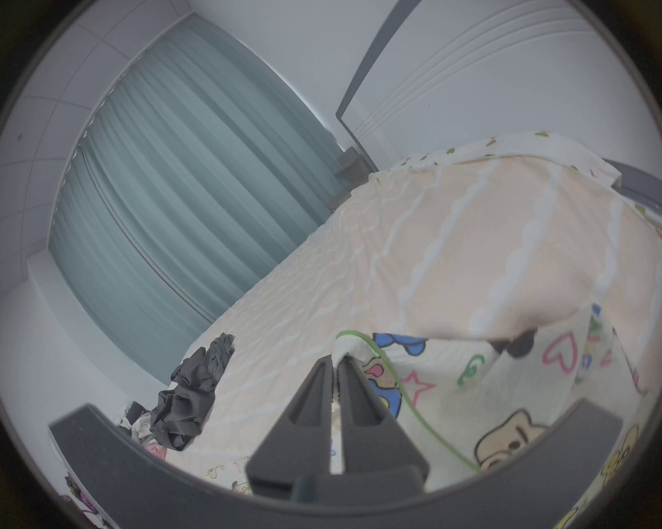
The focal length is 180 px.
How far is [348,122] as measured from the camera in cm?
77.5

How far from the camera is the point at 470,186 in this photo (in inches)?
6.25

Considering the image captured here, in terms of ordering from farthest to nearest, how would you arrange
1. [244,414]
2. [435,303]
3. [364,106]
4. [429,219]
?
[364,106] > [244,414] > [429,219] > [435,303]

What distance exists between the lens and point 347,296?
13.25 inches

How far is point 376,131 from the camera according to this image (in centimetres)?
65.9

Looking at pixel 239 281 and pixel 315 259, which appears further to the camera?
pixel 239 281

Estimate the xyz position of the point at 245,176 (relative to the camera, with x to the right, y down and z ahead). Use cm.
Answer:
(-58.7, -61.0, 108.9)

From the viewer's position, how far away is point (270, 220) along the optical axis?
1.223 meters

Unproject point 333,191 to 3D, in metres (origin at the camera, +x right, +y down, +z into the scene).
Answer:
(0.029, -0.574, 1.340)

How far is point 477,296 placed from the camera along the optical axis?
0.379 feet

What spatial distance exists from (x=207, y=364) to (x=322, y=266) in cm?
49.2

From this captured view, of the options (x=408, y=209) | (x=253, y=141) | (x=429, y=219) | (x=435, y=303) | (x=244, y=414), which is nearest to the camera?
(x=435, y=303)

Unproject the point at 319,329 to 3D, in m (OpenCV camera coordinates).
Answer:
(-0.020, 0.124, 0.332)

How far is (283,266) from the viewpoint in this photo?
0.919 m

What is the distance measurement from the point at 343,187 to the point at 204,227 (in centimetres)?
109.7

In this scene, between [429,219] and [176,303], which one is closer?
[429,219]

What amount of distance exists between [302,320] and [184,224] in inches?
51.29

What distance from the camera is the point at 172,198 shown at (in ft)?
3.279

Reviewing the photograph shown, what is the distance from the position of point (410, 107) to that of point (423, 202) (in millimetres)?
459

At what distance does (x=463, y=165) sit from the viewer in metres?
0.183

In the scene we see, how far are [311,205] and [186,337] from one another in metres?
1.730

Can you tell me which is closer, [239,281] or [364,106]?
[364,106]

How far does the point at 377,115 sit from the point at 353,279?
66.8 cm
